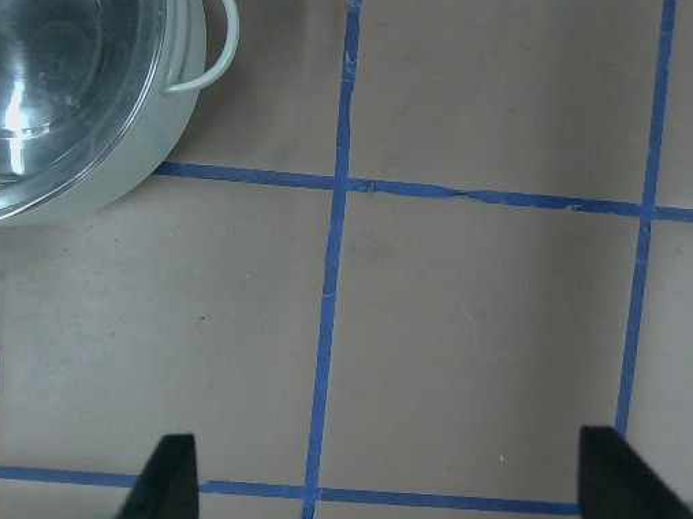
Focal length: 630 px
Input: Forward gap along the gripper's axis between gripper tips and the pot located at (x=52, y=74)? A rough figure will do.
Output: 26 cm
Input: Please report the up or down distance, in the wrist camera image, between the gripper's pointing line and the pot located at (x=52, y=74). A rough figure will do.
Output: 12 cm up
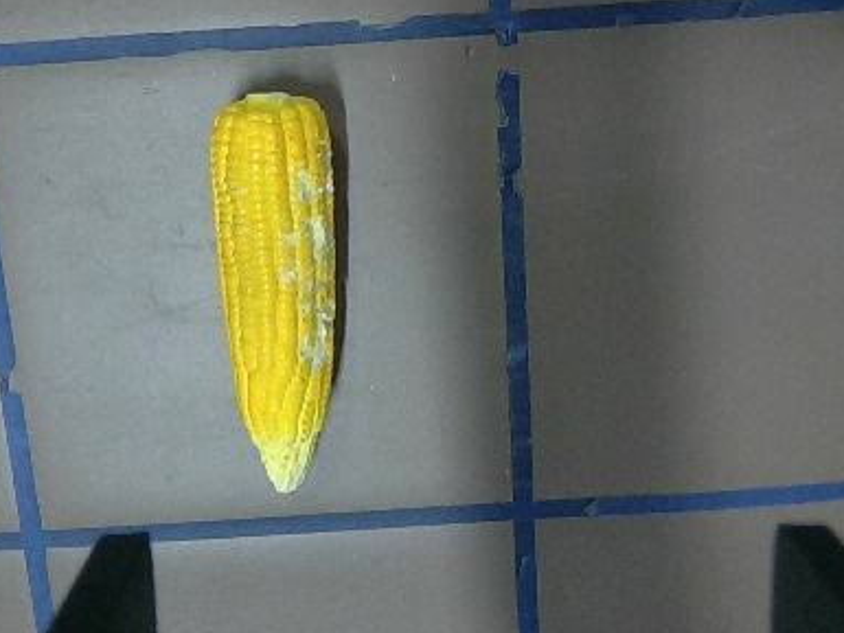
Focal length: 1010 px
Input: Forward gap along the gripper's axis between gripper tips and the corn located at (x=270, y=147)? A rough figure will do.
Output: 26 cm
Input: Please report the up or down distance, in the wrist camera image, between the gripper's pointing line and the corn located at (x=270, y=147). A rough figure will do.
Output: 5 cm up
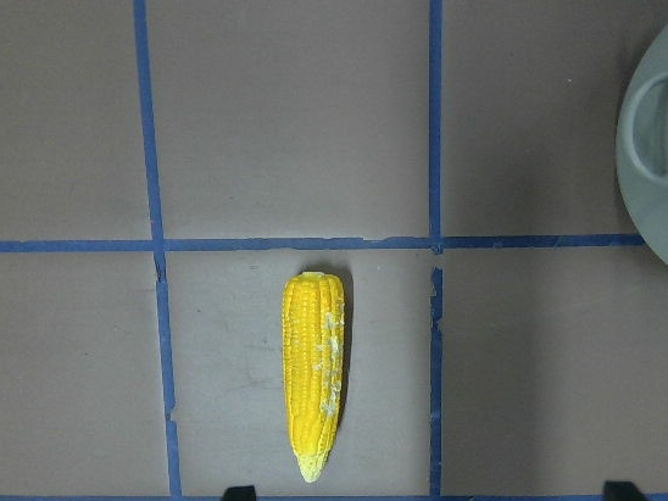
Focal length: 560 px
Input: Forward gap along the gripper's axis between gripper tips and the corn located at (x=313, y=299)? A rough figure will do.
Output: 29 cm
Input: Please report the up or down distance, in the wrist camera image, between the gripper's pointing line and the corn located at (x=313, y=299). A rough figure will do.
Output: 2 cm up
